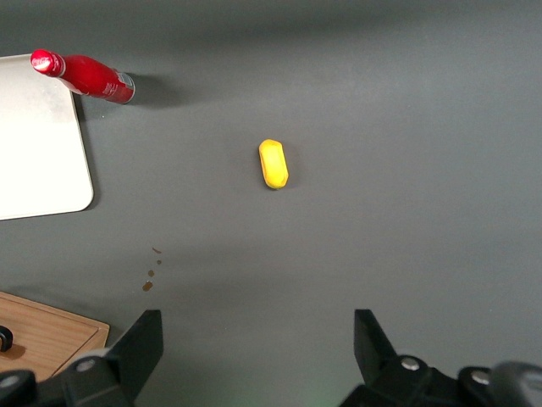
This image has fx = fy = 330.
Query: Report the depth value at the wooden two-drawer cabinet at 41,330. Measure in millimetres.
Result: 556 millimetres
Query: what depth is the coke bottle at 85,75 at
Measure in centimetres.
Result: 42.1 centimetres
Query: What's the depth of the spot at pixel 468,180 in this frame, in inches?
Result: 23.1 inches
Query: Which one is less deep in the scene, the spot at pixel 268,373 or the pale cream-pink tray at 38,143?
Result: The pale cream-pink tray at 38,143
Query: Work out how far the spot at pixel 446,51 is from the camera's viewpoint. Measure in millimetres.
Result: 548 millimetres
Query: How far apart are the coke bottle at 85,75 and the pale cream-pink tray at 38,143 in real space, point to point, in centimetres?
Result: 22.7 centimetres
